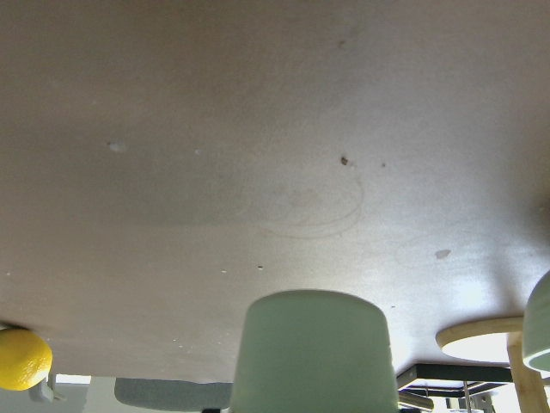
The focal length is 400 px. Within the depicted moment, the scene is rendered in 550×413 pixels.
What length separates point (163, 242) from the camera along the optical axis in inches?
9.49

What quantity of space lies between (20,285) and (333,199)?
287 millimetres

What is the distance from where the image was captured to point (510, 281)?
26.9 cm

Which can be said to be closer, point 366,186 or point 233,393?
point 233,393

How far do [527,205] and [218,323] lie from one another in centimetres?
31.0

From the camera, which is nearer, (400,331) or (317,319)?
(317,319)

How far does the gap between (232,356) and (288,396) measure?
494mm

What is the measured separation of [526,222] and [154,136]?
0.596ft

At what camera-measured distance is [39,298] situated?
14.18 inches

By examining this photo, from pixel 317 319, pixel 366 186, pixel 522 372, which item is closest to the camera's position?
pixel 317 319

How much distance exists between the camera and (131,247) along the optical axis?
25.0cm

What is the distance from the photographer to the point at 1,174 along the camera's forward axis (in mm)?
184

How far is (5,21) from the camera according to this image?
113mm

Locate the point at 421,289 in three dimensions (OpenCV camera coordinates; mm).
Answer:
(106, 62, 291)

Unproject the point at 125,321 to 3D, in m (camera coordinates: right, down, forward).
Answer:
(-0.159, 0.122, 0.418)

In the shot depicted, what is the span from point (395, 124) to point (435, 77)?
0.076 feet

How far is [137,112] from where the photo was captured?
0.14 meters

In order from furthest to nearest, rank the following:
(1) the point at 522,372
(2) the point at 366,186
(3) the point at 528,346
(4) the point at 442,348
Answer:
(4) the point at 442,348 > (1) the point at 522,372 > (3) the point at 528,346 > (2) the point at 366,186

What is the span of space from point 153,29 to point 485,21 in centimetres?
9.2

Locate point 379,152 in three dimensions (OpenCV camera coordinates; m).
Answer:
(0.041, -0.021, 0.157)

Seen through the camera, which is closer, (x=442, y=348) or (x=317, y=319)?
(x=317, y=319)

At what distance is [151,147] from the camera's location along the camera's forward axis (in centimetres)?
16.1

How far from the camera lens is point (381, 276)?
0.27 metres
